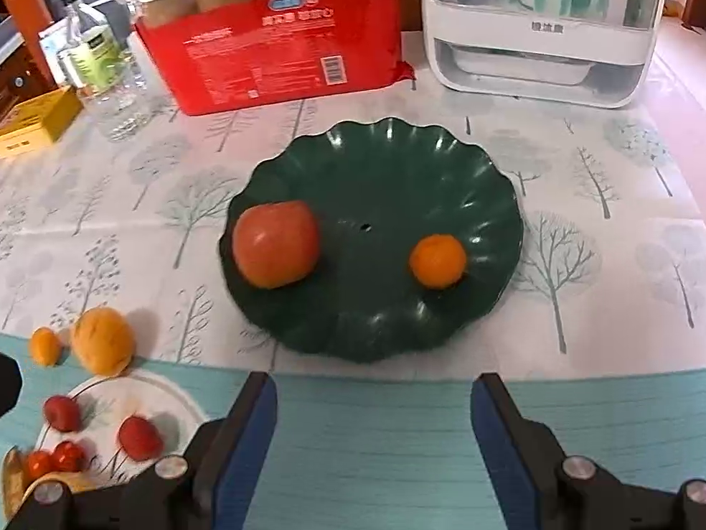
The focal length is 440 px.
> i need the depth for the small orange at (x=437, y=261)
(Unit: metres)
Approximately 0.293 m.
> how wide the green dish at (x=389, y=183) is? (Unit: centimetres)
Probably around 23.2 cm.
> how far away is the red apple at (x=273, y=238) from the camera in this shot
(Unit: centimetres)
Roughly 29.3 cm from the viewpoint.
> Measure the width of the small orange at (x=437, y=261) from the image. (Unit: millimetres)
roughly 38 mm
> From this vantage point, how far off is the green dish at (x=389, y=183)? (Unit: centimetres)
That's 37.6 cm.
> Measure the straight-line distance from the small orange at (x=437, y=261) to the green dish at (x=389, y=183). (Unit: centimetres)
~11.1 cm
